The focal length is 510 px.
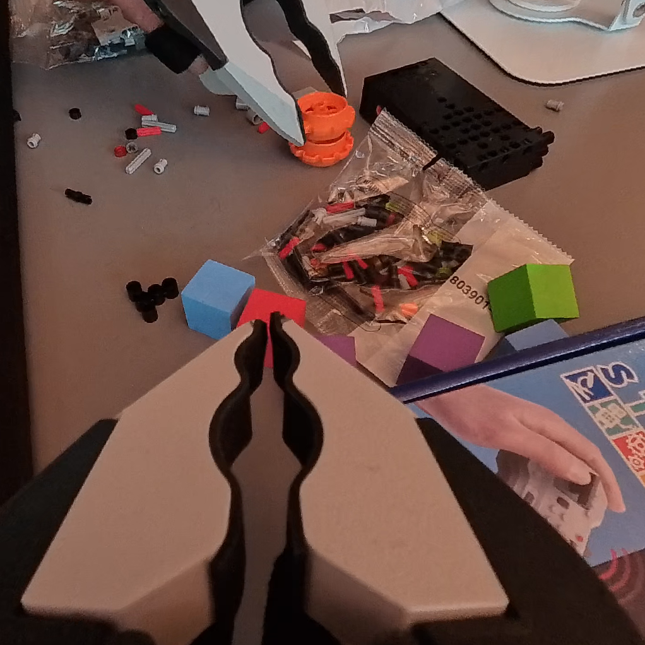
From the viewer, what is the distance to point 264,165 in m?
0.33

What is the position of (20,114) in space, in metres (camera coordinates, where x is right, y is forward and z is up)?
(-0.212, 0.346, 0.143)

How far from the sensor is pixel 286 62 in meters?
0.41

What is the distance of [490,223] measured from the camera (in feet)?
0.94

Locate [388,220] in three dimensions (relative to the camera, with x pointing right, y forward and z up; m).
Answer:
(0.032, 0.284, 0.053)

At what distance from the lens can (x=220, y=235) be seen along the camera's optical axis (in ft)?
0.94

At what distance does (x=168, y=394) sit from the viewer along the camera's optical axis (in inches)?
3.83

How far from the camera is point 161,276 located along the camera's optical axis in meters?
0.26

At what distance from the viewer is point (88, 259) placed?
0.27 m

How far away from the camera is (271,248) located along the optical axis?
0.28 m

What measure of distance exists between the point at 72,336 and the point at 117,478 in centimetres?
18.4

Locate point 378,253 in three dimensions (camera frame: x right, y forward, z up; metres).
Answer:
(0.026, 0.275, 0.034)

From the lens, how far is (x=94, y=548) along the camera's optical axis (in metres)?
0.06
